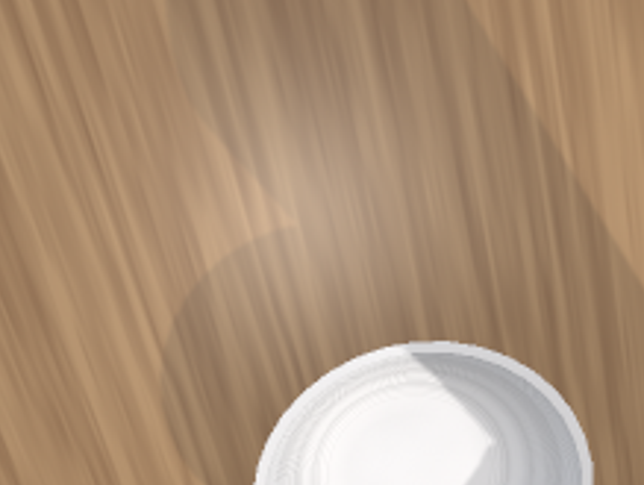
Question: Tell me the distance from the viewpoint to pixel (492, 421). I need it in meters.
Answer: ~0.21 meters

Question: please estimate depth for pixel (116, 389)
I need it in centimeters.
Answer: ~20 centimeters

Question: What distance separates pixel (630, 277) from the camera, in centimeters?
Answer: ~21 centimeters

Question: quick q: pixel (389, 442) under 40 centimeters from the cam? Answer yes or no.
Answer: yes

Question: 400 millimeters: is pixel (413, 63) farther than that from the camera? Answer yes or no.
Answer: no

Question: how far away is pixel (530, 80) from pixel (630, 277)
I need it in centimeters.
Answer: ~6 centimeters

